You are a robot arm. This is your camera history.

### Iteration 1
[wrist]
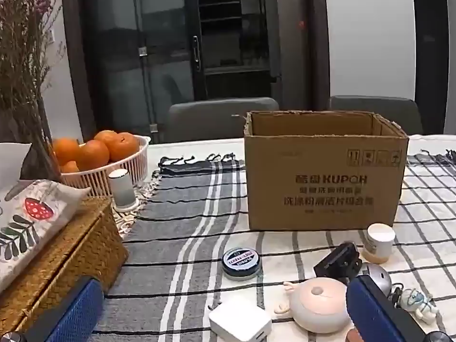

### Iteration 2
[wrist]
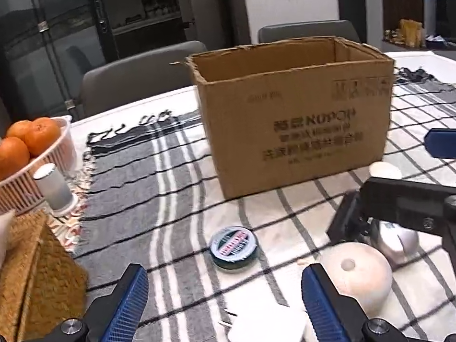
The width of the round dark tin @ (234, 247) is 4.8 centimeters.

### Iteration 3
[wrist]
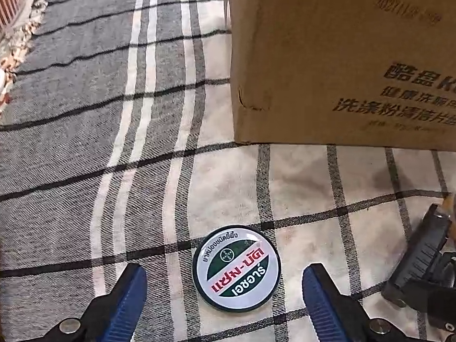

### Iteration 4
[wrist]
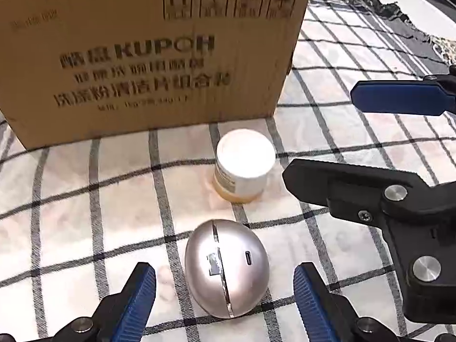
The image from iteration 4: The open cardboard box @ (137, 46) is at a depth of 16.4 centimeters.
